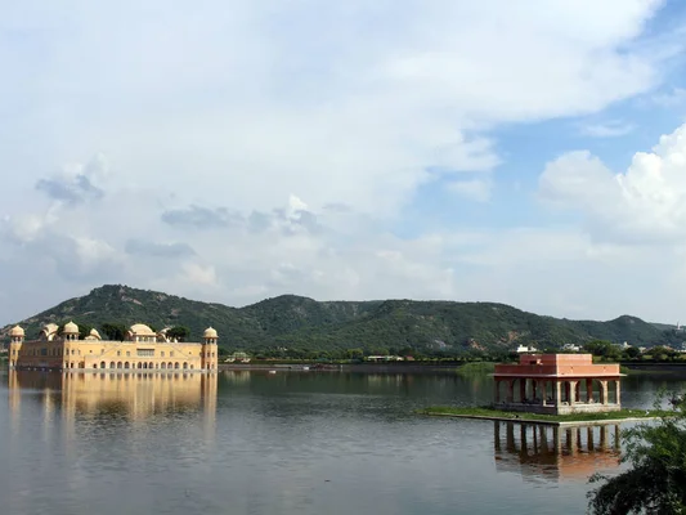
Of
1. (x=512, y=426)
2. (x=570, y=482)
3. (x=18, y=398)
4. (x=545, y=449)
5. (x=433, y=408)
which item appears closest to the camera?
(x=570, y=482)

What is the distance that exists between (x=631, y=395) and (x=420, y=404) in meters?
25.0

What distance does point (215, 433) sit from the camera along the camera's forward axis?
46087mm

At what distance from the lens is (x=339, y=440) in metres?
43.5

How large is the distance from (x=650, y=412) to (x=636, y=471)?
35.1 metres

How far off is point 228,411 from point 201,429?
12.7 m

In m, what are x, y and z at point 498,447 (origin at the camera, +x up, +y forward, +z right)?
(-9.63, 40.29, 7.90)

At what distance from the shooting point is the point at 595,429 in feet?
154

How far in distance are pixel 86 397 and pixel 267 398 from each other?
649 inches

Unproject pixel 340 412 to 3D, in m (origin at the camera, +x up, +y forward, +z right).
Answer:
(-11.84, 60.59, -0.20)

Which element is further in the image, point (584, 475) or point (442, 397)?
point (442, 397)

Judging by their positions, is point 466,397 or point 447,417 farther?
point 466,397

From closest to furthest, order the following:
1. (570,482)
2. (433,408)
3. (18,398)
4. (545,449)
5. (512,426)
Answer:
(570,482) < (545,449) < (512,426) < (433,408) < (18,398)

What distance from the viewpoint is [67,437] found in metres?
42.9

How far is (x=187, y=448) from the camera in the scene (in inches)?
1556

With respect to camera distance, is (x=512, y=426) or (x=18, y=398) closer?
(x=512, y=426)

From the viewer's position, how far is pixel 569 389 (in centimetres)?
5398

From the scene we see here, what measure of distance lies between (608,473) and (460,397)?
4373 centimetres

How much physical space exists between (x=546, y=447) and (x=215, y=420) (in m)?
23.0

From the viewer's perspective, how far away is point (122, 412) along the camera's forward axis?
5774 cm

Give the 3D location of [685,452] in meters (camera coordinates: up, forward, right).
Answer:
(-4.65, 18.96, 8.17)

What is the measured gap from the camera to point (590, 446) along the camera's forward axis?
4057 centimetres

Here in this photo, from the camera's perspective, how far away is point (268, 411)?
2393 inches
